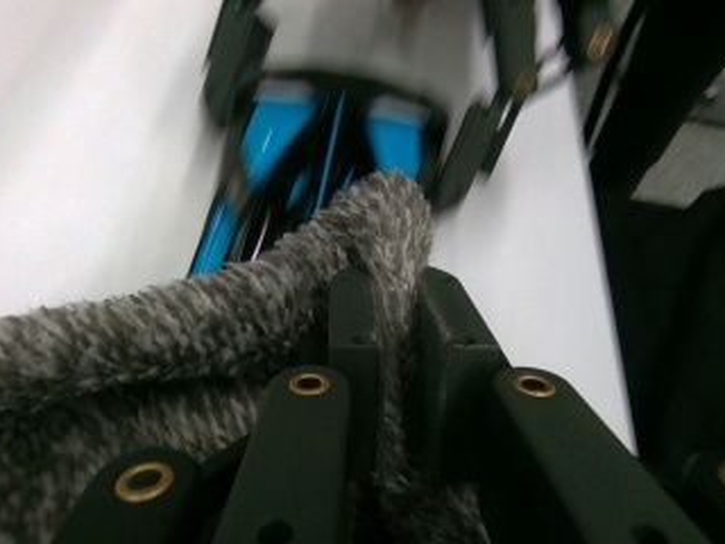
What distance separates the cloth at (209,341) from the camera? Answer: Roughly 8.8 cm.
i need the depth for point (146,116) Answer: 18.0 cm or so.
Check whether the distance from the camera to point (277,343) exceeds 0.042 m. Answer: yes
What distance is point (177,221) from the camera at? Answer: Depth: 16.2 cm.
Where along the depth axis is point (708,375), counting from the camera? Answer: That's 22.9 cm.
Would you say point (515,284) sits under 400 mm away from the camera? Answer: yes
